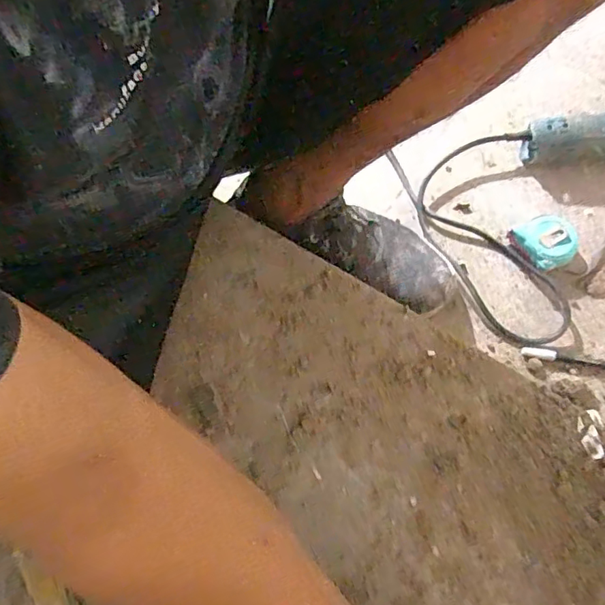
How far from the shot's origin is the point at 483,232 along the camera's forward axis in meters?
0.68

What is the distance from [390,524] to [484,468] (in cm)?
10.2

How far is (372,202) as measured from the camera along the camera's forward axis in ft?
2.35

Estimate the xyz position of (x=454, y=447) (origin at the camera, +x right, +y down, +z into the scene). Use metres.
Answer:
(0.147, 0.139, 0.485)

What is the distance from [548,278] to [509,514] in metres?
0.30

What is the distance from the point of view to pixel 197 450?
31.4 cm

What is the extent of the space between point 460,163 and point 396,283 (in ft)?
0.74

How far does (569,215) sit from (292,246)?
0.38 m

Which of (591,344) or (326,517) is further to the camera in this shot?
(591,344)

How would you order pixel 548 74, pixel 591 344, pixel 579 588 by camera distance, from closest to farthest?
pixel 579 588, pixel 591 344, pixel 548 74

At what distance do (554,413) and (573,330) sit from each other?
15.8cm

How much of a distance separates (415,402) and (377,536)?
0.13 m

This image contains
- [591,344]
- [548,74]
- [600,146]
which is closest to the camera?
[591,344]

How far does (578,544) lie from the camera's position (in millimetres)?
444

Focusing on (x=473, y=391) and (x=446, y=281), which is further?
(x=446, y=281)

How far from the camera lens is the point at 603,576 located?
1.422 ft

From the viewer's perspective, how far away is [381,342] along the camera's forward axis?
1.734 feet

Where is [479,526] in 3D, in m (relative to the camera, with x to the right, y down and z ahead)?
(0.162, 0.204, 0.456)

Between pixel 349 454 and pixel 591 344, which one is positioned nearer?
pixel 349 454

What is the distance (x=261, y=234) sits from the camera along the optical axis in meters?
0.58

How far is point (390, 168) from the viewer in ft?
2.35

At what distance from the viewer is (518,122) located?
0.74 m

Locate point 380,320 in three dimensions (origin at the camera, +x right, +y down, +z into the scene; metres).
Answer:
(0.083, 0.021, 0.538)
